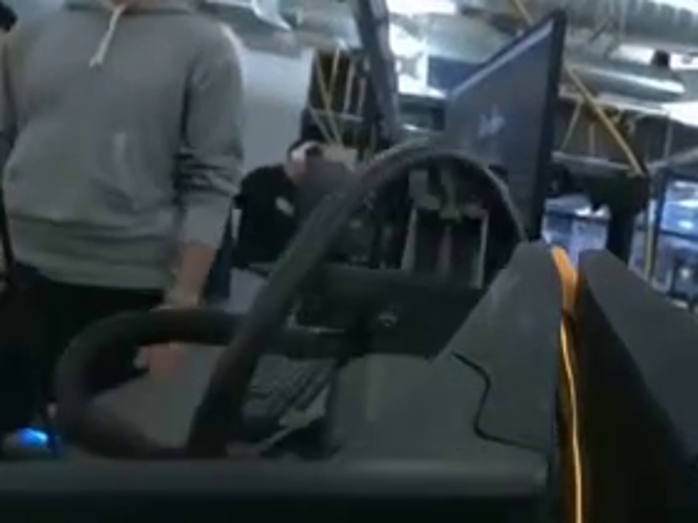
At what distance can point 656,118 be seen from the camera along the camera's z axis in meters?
5.004

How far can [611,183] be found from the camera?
4.232 feet

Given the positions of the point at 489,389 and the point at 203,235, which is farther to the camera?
the point at 203,235

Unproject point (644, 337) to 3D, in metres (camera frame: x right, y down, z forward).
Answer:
(0.029, 0.008, 0.076)

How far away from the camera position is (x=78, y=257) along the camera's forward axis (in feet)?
5.548

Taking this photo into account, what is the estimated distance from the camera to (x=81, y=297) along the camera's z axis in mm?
1705

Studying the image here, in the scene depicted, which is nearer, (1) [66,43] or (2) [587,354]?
(2) [587,354]

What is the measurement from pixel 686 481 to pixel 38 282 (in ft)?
5.739

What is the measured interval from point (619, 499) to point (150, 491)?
0.055m

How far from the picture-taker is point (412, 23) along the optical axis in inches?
178.18

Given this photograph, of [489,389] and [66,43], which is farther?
[66,43]

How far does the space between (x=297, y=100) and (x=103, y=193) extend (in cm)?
334.3

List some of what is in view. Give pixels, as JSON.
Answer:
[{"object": "thin wooden-handled paintbrush", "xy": [572, 412]}]

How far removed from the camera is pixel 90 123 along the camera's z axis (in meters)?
1.652

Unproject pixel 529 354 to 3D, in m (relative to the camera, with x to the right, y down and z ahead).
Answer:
(0.017, 0.009, 0.075)

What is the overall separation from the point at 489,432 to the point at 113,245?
169.4cm

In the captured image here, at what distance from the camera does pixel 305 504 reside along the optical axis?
0.036 meters

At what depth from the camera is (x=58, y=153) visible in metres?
1.660
